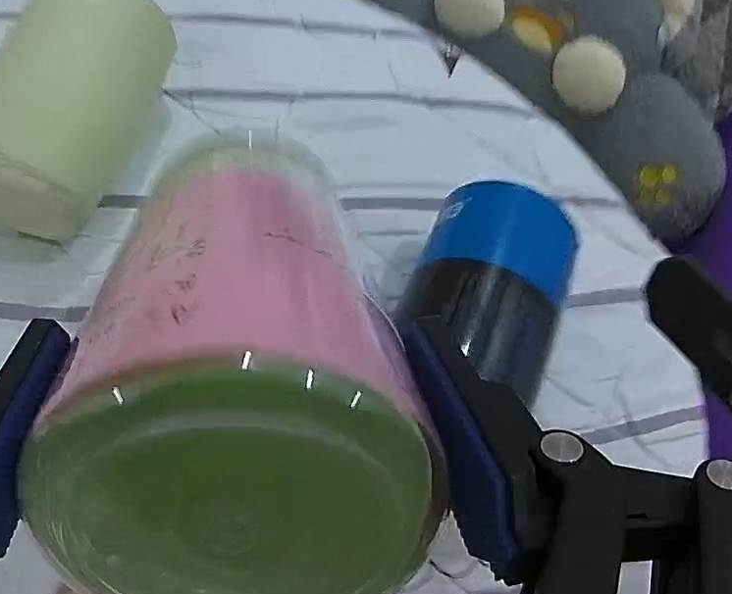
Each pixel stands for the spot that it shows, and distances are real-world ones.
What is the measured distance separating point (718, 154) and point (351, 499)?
71.7 cm

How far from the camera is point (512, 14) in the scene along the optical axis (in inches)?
26.85

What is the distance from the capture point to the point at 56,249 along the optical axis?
234 mm

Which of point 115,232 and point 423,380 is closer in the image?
point 423,380

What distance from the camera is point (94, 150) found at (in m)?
0.214

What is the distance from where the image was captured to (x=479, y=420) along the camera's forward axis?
9.2cm

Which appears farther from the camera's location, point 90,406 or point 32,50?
point 32,50

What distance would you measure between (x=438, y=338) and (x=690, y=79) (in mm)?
826

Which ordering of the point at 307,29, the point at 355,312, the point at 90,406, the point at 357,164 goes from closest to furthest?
the point at 90,406 → the point at 355,312 → the point at 357,164 → the point at 307,29

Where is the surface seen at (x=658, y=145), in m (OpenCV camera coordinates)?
(0.361, -0.159, 0.656)

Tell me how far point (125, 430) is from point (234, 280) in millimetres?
29

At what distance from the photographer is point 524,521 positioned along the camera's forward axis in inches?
3.01

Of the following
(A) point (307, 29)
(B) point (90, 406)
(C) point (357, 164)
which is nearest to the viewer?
(B) point (90, 406)

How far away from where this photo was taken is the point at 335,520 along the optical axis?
87mm

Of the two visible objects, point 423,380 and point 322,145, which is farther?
point 322,145

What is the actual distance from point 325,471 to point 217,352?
0.076 feet

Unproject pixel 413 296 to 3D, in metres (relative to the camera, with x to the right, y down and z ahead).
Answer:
(0.018, 0.000, 0.225)

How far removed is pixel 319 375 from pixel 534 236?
164 mm

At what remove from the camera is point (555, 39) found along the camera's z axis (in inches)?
26.61

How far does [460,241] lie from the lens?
0.742 ft

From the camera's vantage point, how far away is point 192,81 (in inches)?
11.50

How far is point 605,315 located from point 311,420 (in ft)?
0.806

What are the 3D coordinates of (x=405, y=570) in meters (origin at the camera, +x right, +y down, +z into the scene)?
(0.009, 0.046, 0.095)
